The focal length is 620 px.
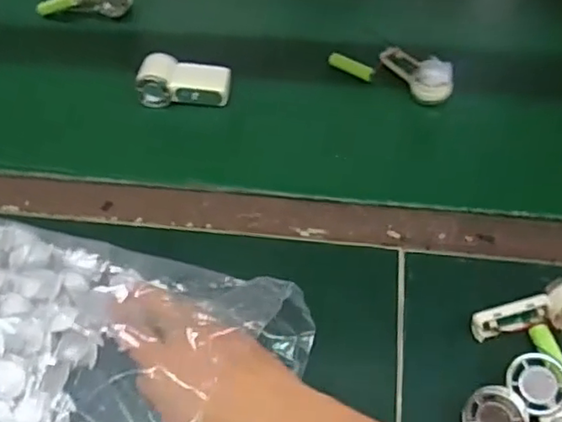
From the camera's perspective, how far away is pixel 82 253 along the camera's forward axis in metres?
0.487

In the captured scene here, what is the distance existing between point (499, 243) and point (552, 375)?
123 millimetres

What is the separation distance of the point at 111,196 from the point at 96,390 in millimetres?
182

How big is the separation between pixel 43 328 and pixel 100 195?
0.151m

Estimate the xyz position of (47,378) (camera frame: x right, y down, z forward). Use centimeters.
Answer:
(-16.5, 11.8, 43.9)

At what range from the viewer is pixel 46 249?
0.478m

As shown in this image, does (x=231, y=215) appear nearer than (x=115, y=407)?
No

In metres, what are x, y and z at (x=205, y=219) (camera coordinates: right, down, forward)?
(-0.066, 0.007, 0.541)

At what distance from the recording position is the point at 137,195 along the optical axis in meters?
0.556

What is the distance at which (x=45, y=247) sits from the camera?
478mm

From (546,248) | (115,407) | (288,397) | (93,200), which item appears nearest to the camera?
(288,397)

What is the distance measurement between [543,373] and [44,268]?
1.206 feet

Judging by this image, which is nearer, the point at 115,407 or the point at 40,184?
the point at 115,407

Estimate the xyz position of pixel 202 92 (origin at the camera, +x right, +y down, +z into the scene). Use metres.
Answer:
(-0.080, -0.121, 0.624)

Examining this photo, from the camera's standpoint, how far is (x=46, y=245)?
1.571ft

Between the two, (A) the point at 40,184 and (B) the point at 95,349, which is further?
(A) the point at 40,184

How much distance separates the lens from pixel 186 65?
633 millimetres

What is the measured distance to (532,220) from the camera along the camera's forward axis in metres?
0.537

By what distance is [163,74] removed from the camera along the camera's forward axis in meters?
0.623

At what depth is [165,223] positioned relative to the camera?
539mm

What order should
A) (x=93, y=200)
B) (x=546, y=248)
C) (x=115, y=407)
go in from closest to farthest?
(x=115, y=407) → (x=546, y=248) → (x=93, y=200)

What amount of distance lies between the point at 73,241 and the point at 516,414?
13.57 inches

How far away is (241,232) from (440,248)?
0.557ft
